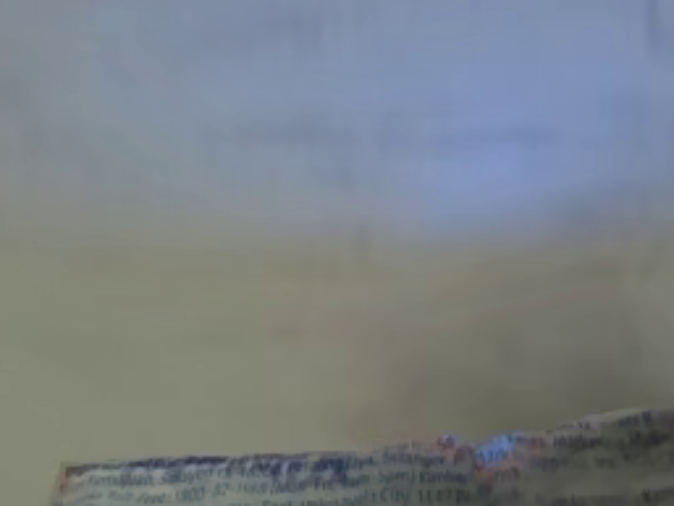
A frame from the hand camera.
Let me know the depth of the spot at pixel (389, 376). 21.1cm
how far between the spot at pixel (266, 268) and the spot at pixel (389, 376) 4.2cm
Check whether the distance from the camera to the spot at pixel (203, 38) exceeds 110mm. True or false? true
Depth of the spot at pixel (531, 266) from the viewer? 18.6cm
